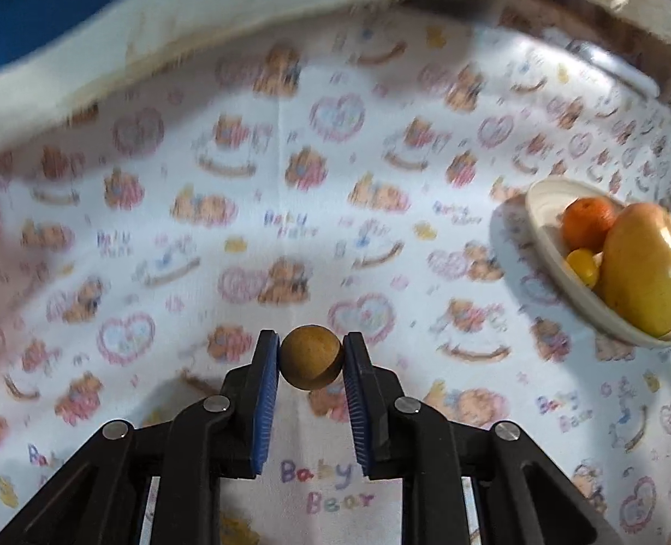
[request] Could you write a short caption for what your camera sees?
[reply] A black gripper holds a small round brown object above a cloth with a cartoon print, with a dish of fruit off to the right.
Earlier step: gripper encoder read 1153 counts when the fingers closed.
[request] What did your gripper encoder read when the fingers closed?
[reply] 1153 counts
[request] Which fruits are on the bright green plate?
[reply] The plate isn't green; it's cream.
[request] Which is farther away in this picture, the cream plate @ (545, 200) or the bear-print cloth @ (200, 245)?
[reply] cream plate
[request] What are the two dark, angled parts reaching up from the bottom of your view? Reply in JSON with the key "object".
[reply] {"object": "gripper fingers"}
